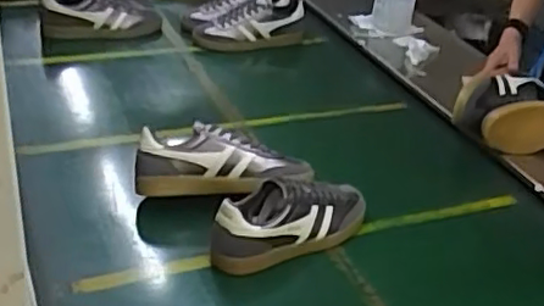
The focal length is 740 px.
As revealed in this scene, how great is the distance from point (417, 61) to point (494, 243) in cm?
68.4

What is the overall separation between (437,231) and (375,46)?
0.743 m

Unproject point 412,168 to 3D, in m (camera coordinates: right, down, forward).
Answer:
(0.264, 0.030, 1.368)

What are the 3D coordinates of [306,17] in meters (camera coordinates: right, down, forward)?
(0.084, -0.325, 1.771)

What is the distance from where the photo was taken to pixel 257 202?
1022 millimetres

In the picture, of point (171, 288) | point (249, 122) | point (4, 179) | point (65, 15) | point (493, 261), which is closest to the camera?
point (4, 179)

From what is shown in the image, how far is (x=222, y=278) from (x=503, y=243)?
43.3 cm

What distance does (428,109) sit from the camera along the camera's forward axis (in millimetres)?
1447

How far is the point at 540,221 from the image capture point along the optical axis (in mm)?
1141

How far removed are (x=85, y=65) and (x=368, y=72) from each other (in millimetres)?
625

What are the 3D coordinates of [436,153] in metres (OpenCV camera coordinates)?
(0.310, 0.000, 1.377)

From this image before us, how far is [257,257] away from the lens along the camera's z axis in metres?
0.985

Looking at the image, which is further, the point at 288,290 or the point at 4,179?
the point at 288,290

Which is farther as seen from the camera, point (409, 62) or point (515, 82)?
point (409, 62)

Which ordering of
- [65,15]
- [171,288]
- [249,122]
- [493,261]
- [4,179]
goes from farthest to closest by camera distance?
[65,15] → [249,122] → [493,261] → [171,288] → [4,179]

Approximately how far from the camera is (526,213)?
1177 millimetres

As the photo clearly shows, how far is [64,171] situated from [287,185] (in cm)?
36.2

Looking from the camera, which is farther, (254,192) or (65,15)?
(65,15)

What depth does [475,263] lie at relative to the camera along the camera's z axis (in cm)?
108.0

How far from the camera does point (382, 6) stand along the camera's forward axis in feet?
5.881

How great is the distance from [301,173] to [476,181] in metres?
0.409

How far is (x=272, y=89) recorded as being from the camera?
170.5 centimetres

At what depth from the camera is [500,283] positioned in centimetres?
105.8
